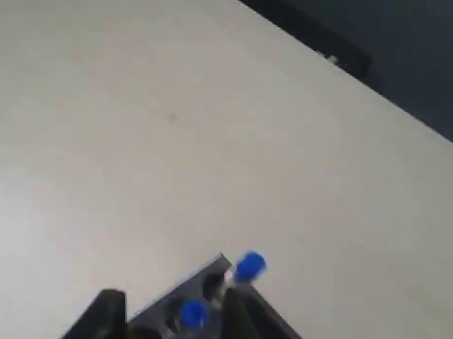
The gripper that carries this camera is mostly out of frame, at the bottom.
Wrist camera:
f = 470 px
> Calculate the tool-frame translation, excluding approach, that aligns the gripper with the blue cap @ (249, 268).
Right: 3.7 centimeters, down: 4.4 centimeters.
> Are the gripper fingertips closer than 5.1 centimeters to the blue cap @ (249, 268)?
Nope.
